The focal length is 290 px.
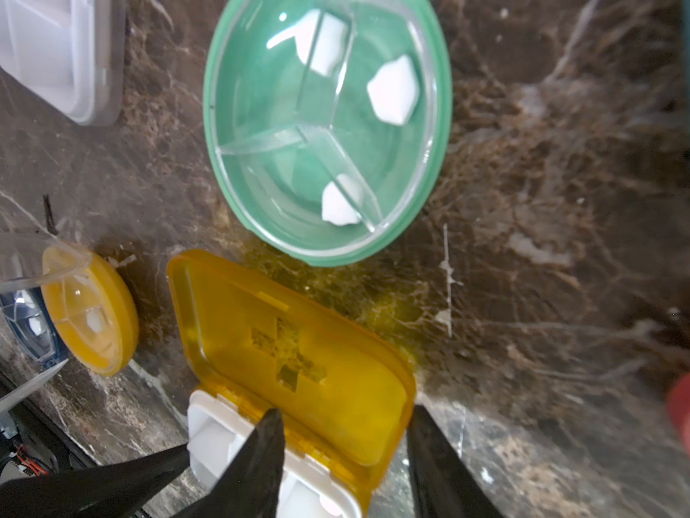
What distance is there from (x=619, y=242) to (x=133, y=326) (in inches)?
8.18

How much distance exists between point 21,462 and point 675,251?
552mm

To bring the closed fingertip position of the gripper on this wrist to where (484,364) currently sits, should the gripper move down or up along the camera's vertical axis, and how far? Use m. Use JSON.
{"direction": "up", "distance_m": 0.019}

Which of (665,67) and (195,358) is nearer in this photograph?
(665,67)

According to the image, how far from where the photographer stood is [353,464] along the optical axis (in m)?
0.12

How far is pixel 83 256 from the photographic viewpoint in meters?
0.15

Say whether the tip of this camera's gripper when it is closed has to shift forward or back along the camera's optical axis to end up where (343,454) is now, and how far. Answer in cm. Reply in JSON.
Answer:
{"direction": "forward", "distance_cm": 2.3}

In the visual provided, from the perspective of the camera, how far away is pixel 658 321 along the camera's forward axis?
2.86 inches

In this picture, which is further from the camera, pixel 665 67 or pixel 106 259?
pixel 106 259

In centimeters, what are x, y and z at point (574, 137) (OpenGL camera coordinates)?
(5.5, 2.7, -6.9)

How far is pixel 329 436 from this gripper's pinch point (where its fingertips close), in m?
0.03

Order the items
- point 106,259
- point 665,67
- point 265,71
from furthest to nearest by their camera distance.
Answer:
point 106,259, point 265,71, point 665,67

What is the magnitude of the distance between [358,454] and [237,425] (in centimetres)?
5.3

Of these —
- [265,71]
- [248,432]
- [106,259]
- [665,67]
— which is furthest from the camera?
[106,259]

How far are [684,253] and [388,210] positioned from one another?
0.07m

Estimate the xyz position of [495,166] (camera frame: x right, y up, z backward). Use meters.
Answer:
(0.040, 0.023, -0.078)

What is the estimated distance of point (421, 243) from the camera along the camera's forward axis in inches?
3.61

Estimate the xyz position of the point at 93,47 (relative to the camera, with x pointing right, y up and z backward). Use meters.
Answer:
(-0.095, 0.074, -0.109)

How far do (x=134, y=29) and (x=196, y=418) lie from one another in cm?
15.7

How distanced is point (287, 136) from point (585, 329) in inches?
4.03

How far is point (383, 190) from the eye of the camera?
8.1 cm

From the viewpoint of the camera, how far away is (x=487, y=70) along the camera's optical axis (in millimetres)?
73

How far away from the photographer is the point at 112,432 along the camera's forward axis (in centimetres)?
23.8

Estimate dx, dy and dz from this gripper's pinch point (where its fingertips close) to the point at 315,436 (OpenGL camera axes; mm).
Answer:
(-13, -19, -27)

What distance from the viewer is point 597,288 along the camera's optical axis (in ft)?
0.25

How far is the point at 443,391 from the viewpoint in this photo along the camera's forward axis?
0.337ft

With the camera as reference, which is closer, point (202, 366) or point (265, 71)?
point (265, 71)
